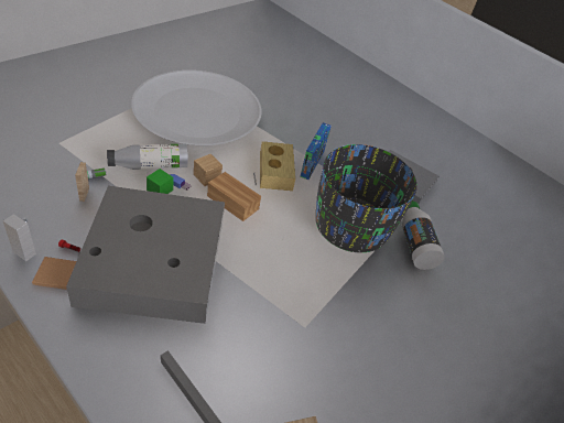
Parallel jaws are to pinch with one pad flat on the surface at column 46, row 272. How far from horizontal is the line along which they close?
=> 90 degrees
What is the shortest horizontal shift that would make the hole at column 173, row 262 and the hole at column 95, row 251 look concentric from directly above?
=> 0.115 m
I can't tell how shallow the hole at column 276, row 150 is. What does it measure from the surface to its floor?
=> 0.022 m
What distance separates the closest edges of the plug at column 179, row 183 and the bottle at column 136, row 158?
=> 0.016 m
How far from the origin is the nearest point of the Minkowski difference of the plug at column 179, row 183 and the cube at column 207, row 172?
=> 0.024 m
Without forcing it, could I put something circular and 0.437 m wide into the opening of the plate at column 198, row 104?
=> No
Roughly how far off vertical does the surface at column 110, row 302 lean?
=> 0 degrees
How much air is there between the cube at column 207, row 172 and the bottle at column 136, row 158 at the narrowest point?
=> 0.013 m
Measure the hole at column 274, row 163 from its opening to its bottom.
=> 0.017 m
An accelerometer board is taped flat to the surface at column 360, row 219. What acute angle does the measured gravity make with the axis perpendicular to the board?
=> 87 degrees
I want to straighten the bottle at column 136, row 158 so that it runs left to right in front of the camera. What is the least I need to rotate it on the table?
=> 14 degrees
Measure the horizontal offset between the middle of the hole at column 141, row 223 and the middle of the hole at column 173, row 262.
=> 0.094 m
